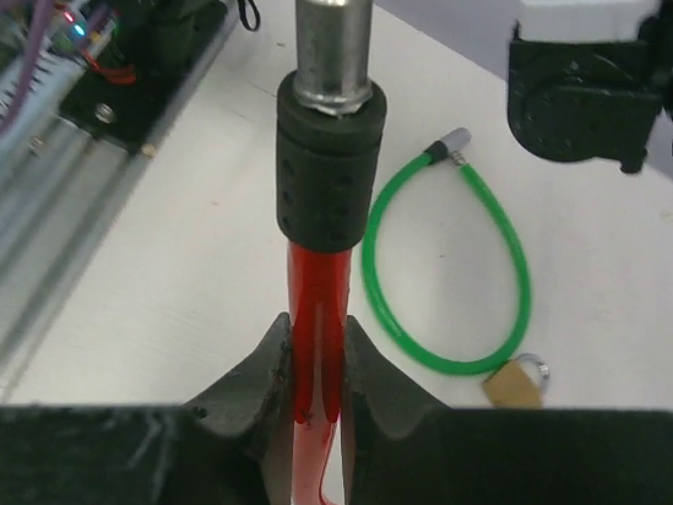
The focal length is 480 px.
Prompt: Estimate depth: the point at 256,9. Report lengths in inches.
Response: 19.1 in

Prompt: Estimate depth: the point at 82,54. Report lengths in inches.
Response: 15.7 in

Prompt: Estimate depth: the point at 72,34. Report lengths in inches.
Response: 16.1 in

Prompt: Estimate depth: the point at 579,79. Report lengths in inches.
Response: 8.5 in

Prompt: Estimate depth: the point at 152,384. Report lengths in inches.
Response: 12.5 in

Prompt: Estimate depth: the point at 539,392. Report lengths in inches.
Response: 16.6 in

